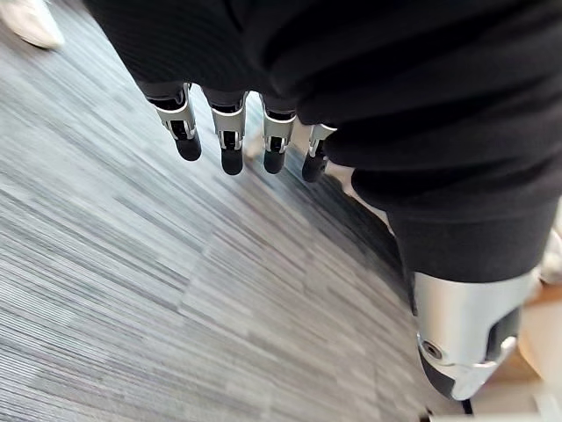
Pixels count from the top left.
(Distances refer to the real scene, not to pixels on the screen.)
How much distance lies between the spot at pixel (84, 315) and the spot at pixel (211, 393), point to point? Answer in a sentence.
The spot at pixel (211, 393) lies at a distance from the spot at pixel (84, 315) of about 34.7 cm.
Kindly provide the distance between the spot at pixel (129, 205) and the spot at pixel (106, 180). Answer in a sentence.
The distance of the spot at pixel (129, 205) from the spot at pixel (106, 180) is about 8.7 cm.
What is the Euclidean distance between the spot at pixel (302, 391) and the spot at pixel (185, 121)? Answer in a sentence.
The real-world distance between the spot at pixel (302, 391) and the spot at pixel (185, 121) is approximately 94.0 cm.
